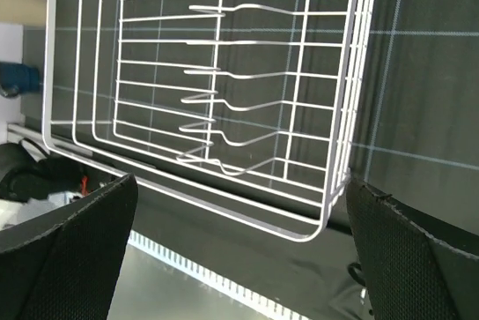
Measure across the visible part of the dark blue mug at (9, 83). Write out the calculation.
Physical size ≈ 6.8 cm
Opposite edges: (8, 97), (12, 62)
Size in pixels = √((12 - 8)² + (97 - 62)²) = 35 px
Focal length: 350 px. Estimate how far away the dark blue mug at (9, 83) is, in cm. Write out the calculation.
Distance from the camera = focal length × physical size / size in pixels = 350 × 6.8 / 35 = 68.0 cm
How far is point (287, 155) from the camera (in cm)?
37.8
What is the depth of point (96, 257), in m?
0.109
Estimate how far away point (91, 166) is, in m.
0.574
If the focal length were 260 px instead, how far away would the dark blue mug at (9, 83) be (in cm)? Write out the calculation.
Distance from the camera = focal length × physical size / size in pixels = 260 × 6.8 / 35 = 50.5 cm
